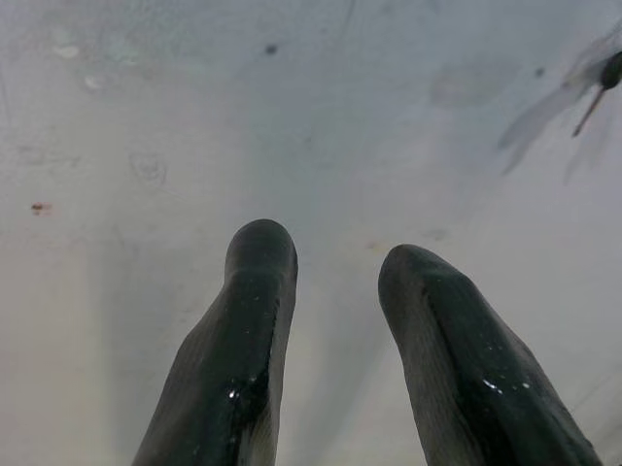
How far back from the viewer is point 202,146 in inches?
13.46

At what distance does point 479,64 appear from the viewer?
1.096ft

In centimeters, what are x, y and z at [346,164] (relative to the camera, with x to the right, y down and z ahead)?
(3.2, -6.5, 37.3)

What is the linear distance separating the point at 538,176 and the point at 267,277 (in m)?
0.424

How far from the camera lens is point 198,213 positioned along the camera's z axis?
0.381 metres

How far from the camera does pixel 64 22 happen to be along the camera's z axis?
27.7cm

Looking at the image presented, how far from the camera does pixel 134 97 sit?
311mm

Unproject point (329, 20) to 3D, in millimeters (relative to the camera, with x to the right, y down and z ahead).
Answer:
(13, -163, 299)

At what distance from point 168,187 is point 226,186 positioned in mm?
53

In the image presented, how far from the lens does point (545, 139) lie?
38.5 cm

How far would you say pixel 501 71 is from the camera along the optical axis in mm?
340

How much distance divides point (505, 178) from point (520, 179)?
0.057 feet

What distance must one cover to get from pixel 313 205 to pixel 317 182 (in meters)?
0.026

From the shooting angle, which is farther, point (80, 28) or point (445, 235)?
point (445, 235)

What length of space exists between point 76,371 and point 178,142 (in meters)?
0.349

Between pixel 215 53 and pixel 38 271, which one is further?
pixel 38 271

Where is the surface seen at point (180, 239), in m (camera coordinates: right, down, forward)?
(-0.133, 0.007, 0.396)

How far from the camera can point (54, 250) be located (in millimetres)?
385

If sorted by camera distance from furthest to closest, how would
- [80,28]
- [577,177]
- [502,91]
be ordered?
[577,177] → [502,91] → [80,28]

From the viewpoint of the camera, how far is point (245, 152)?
351 millimetres

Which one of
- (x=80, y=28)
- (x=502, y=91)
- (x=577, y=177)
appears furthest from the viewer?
(x=577, y=177)

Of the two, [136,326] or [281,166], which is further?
[136,326]

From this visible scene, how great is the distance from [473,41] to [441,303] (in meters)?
0.324
